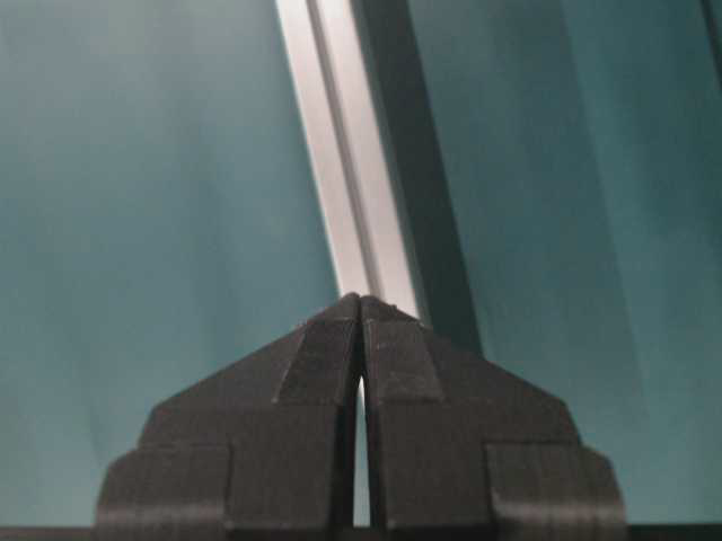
> Length of the straight line joining the rail at (344, 169) and pixel (596, 26)?
13.6cm.
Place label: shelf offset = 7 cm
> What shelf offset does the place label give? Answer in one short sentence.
The shelf offset is 7 cm.
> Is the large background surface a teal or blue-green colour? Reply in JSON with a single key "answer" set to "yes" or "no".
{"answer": "yes"}
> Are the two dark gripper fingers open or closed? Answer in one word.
Closed
> Where along the depth axis is pixel (596, 26), counting from the camera?
32.8cm.
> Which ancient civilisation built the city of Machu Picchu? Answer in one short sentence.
Machu Picchu was built by the Inca.
> Farther one, the rail at (344, 169) or pixel (560, 392)?
Pixel (560, 392).
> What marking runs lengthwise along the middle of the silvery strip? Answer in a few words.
A dark, straight groove
